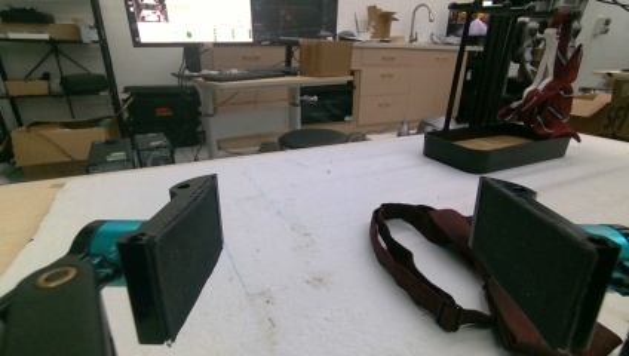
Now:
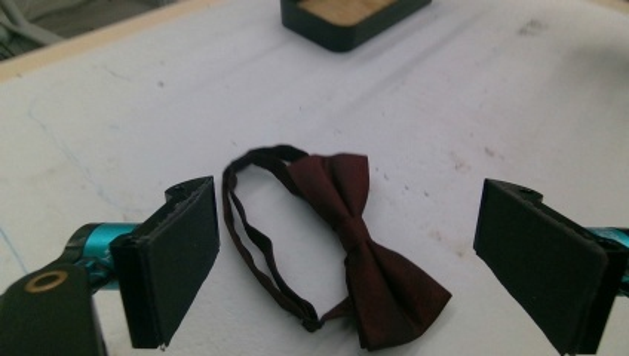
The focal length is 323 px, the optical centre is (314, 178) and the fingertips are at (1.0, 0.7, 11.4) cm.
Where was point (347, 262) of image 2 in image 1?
[485, 287]
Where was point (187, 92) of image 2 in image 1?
[347, 177]
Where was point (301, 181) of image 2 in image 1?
[442, 222]
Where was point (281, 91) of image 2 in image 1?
[421, 186]
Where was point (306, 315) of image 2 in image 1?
[444, 300]
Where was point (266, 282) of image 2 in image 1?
[400, 273]
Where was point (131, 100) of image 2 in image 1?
[307, 175]
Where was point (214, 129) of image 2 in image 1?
[366, 197]
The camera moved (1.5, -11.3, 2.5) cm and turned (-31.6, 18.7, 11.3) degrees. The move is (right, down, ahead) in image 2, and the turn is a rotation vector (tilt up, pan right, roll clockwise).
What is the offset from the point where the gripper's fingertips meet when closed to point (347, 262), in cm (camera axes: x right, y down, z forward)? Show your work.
Match in image 1: (485, 287)
Lens distortion: small
Without the rotation = (485, 287) rotated by (31.6, -18.7, -11.3) degrees = (363, 79)
Shift in y = 79 - 262 = -183 px
Pixels from centre = 79 - 178 = -99 px
Depth = (focal length * move down - pixels from centre * move ahead) / shift = (323 * (-11.3) - (-99) * 2.5) / (-183) = (-3649.9 - (-247.5)) / (-183) = -3402.4 / (-183) = 18.6 cm
Right of the camera = (x - centre x) * depth / focal length = (347 - 314) * 18.6 / 323 = 1.9 cm
Down from the camera = (y - centre y) * depth / focal length = (262 - 178) * 18.6 / 323 = 4.8 cm
From the fingertips = (right, down, depth) - fingertips = (1.9, 4.8, 18.6) - (1.0, 0.7, 11.4) = (0.9, 4.1, 7.2) cm
Is that point where the fingertips would close? no
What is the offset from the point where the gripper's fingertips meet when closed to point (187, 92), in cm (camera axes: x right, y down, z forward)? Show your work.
Match in image 1: (347, 177)
Lens distortion: small
Without the rotation = (347, 177) rotated by (31.6, -18.7, -11.3) degrees = (212, -21)
Shift in y = -21 - 92 = -113 px
Pixels from centre = -21 - 178 = -199 px
Depth = (focal length * move down - pixels from centre * move ahead) / shift = (323 * (-11.3) - (-199) * 2.5) / (-113) = (-3649.9 - (-497.5)) / (-113) = -3152.4 / (-113) = 27.9 cm
Right of the camera = (x - centre x) * depth / focal length = (187 - 314) * 27.9 / 323 = -11.0 cm
Down from the camera = (y - centre y) * depth / focal length = (92 - 178) * 27.9 / 323 = -7.4 cm
From the fingertips = (right, down, depth) - fingertips = (-11.0, -7.4, 27.9) - (1.0, 0.7, 11.4) = (-12.0, -8.1, 16.5) cm
Is that point where the fingertips would close? no
